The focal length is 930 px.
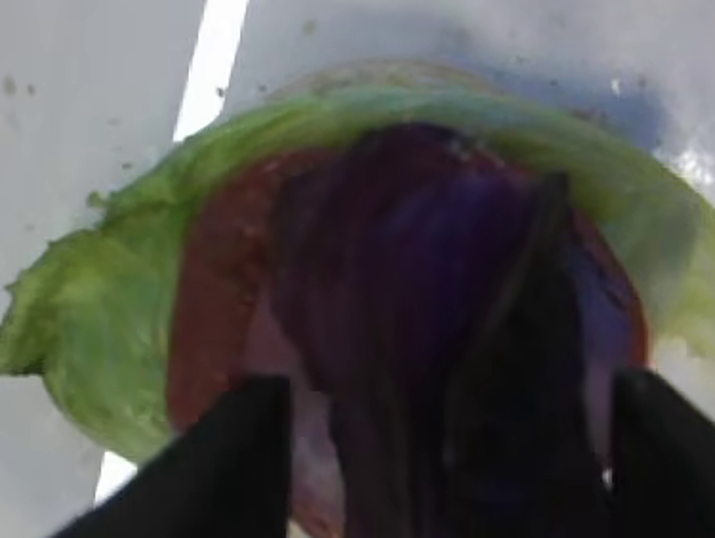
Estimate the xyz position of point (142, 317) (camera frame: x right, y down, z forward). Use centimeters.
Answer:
(-3.6, 0.8, 16.3)

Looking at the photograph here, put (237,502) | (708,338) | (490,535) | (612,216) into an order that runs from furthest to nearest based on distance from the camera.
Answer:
(708,338) → (612,216) → (490,535) → (237,502)

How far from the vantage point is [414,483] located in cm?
11.9

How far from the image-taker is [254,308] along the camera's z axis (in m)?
0.15

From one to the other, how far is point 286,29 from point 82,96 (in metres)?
0.04

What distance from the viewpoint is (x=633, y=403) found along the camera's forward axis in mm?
106

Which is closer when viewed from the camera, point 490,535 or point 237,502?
point 237,502

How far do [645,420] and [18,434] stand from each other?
13.7cm

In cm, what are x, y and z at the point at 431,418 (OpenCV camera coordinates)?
(0.9, 1.9, 11.7)

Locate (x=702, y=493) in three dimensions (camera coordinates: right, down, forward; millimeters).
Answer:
(32, 21, 85)

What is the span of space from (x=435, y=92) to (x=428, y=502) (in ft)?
0.23

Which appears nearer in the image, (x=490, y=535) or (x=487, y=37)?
(x=490, y=535)

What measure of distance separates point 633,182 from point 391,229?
0.185 feet

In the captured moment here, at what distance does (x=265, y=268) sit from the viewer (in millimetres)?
149

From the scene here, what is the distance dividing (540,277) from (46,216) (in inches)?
4.08

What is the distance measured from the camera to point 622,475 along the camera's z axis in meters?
0.11

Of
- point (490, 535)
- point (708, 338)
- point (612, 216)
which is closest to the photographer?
point (490, 535)

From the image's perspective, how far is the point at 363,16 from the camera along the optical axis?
6.56 inches

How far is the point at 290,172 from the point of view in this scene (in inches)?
5.84

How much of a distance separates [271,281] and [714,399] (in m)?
0.10

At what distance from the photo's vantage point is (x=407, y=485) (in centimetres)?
12.0

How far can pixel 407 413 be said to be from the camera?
4.64 inches
